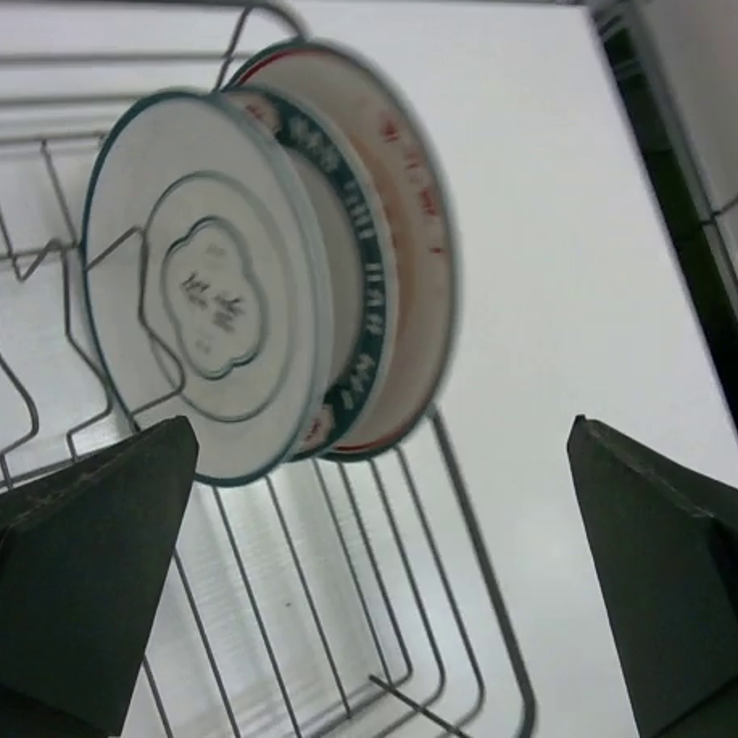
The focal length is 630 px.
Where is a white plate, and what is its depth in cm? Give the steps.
Location: (231, 263)
Edges: (192, 92), (222, 484)
Span in the image = √((222 - 192)² + (484 - 92)²) = 393 px
Actual span ≈ 17.2 cm
Depth = focal length · actual span / span in the image = 630 · 17.2 / 393 = 27.6 cm
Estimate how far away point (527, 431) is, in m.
0.493
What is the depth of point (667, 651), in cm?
9.5
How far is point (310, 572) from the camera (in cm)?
38.1
